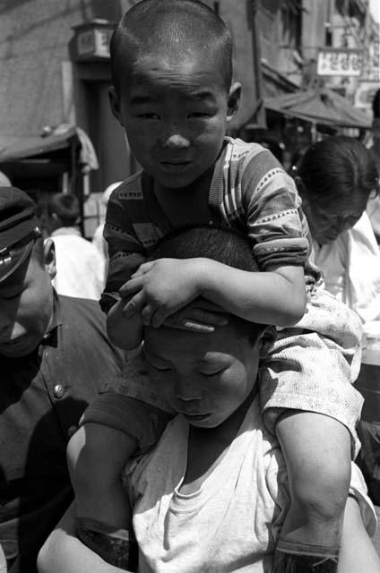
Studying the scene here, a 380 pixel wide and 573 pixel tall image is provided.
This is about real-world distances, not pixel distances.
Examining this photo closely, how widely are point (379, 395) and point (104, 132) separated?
12194 mm

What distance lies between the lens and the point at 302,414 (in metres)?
1.60

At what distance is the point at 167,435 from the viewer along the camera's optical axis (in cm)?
181

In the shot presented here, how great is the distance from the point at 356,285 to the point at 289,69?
20193 mm

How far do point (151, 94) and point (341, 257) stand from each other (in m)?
1.94

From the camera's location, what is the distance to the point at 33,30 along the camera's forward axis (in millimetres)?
13578

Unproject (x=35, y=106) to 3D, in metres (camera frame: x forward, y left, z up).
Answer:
(13.81, 3.06, 3.58)

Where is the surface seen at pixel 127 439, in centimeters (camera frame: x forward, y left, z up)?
(177, 16, -39)

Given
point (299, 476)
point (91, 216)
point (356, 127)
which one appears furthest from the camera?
point (356, 127)

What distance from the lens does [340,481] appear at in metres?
1.51

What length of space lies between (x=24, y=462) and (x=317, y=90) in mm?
15533

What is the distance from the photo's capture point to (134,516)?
1729mm

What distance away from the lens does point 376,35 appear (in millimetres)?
32062

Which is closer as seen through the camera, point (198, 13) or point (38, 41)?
point (198, 13)

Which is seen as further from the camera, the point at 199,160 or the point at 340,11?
the point at 340,11

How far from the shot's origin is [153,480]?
68.8 inches

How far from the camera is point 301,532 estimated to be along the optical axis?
4.98ft

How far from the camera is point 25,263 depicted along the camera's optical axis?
86.0 inches

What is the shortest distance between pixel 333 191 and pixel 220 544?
1.99 meters

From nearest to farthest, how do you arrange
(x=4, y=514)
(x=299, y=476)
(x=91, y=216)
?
1. (x=299, y=476)
2. (x=4, y=514)
3. (x=91, y=216)

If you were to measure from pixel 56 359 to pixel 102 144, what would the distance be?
39.8 ft

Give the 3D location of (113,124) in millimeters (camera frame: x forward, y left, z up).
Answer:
(13867, 1524, 3217)

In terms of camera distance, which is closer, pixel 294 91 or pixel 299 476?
pixel 299 476
